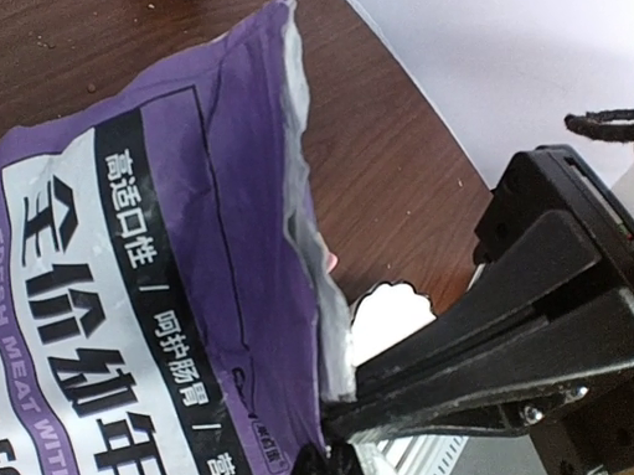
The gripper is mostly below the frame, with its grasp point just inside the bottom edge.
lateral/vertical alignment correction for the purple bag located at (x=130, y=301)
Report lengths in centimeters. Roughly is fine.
6 left, then 2 up
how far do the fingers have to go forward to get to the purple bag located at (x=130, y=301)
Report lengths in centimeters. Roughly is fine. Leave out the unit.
4
